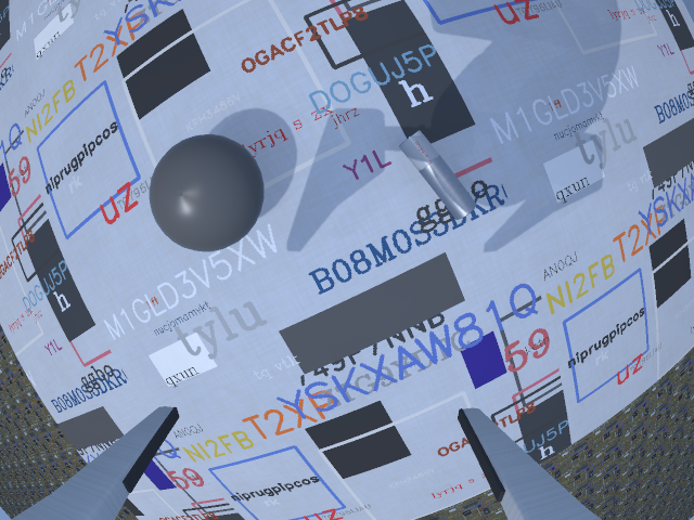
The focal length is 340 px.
(1) Who is nearer to the camera, the battery seen at (438, 174) or pixel (272, 361)?
Solution: The battery seen at (438, 174).
(2) what's the real distance the ball seen at (206, 193) to pixel (85, 182)
Solution: 0.133 m.
(3) Please report the distance between the lens and the ball seen at (206, 193).
Solution: 0.128 m.
(4) From the camera, how far is pixel (503, 47)?
Solution: 0.164 m.
(5) For my depth test, please say which of pixel (414, 7) and pixel (554, 417) is the farther object.
Solution: Pixel (554, 417).
(6) the depth at pixel (458, 376)?
Solution: 0.201 m.
